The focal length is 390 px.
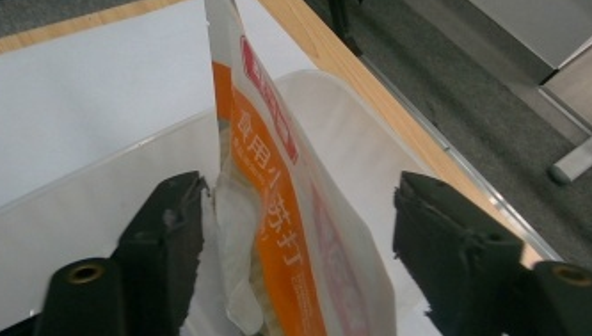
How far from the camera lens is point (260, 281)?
158mm

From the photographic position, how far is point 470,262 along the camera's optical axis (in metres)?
0.071

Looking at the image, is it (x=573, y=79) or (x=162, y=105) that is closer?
(x=162, y=105)

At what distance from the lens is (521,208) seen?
114.9cm

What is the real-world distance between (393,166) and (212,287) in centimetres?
13.7

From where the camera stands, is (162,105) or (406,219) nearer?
(406,219)

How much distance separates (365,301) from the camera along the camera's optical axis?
94 millimetres

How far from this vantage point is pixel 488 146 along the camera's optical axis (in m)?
1.243

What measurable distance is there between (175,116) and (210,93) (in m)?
0.039

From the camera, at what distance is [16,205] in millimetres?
160

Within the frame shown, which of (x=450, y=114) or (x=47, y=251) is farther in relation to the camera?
(x=450, y=114)

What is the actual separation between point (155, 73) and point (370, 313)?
0.972 feet

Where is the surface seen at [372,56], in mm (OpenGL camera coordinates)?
(255, 378, -1339)

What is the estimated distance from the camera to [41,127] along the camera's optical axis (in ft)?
0.915

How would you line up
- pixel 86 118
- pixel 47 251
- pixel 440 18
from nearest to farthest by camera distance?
1. pixel 47 251
2. pixel 86 118
3. pixel 440 18

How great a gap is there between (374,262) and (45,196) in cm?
15.9

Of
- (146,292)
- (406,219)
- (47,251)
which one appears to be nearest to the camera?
(146,292)

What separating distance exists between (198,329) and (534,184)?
48.96 inches

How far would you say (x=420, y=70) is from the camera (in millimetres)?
1349

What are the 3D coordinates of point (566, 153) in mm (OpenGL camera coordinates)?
(857, 44, -1294)

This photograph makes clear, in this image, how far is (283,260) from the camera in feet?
0.478

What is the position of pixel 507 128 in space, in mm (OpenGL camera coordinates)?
(678, 125, -1298)

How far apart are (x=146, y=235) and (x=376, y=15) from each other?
4.996 feet
